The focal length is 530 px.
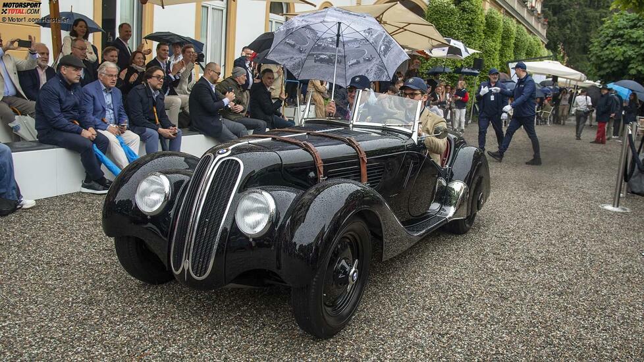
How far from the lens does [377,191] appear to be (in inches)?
169

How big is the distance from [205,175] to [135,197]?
512 mm

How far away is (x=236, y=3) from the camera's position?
44.6 ft

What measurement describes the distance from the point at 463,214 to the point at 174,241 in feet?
10.5

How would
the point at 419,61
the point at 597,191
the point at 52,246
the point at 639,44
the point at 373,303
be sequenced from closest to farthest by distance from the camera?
the point at 373,303 → the point at 52,246 → the point at 597,191 → the point at 419,61 → the point at 639,44

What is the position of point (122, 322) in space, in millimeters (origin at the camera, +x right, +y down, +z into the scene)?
(-1232, 874, 3273)

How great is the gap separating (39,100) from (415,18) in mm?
6728

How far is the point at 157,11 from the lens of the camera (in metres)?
11.0

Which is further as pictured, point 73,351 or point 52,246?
point 52,246

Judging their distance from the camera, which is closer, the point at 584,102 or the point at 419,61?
the point at 419,61

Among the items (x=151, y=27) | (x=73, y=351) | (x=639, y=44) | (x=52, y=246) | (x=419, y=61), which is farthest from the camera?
(x=639, y=44)

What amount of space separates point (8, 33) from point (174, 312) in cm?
755

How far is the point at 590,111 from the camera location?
24484 mm

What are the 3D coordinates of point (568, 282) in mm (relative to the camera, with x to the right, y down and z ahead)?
(2113, 866, 4535)

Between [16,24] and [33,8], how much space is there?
40 cm

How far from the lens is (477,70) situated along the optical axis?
737 inches

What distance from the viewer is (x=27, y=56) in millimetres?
7348

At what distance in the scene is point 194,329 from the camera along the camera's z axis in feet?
10.6

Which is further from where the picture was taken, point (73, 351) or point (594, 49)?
point (594, 49)

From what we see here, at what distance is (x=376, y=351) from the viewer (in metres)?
3.13

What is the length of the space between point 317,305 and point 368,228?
767mm

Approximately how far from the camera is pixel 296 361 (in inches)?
117

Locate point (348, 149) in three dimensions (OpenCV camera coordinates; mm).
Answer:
(205, -241, 4078)
